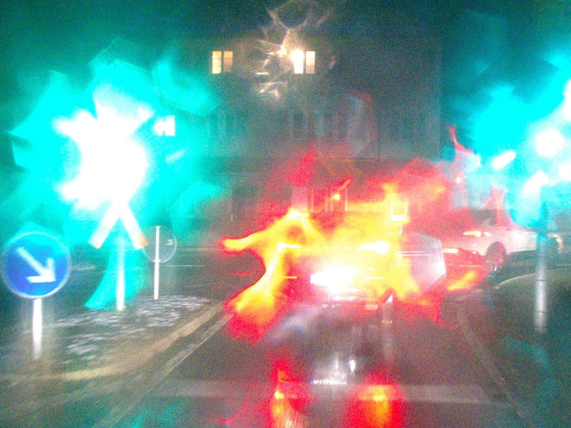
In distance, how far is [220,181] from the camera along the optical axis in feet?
102

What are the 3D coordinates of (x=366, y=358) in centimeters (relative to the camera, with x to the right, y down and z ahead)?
(88, 149, 659)

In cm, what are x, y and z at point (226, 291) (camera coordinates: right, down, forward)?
(-124, 158, 1304)

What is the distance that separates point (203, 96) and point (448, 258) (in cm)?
1860

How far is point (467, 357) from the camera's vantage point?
22.3ft

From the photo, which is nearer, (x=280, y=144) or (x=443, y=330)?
(x=443, y=330)

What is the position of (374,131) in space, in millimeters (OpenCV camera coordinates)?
(4392, -3899, 30148)

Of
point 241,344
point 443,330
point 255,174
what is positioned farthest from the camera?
point 255,174

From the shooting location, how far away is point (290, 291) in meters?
8.37

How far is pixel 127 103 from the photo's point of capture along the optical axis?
31.5m

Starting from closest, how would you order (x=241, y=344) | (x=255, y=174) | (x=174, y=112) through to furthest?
(x=241, y=344)
(x=255, y=174)
(x=174, y=112)

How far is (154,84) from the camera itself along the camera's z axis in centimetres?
3135

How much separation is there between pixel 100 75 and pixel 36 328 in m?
12.6

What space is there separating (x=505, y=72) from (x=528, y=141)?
3.15 ft

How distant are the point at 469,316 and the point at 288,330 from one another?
3.13 m

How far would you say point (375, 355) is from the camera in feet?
21.9

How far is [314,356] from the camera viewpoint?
8109mm

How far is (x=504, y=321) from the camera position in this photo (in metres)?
8.93

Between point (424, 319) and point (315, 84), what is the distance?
2283cm

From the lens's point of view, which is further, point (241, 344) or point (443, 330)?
point (443, 330)

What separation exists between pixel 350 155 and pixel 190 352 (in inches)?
947

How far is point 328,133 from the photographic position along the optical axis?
31.3 metres
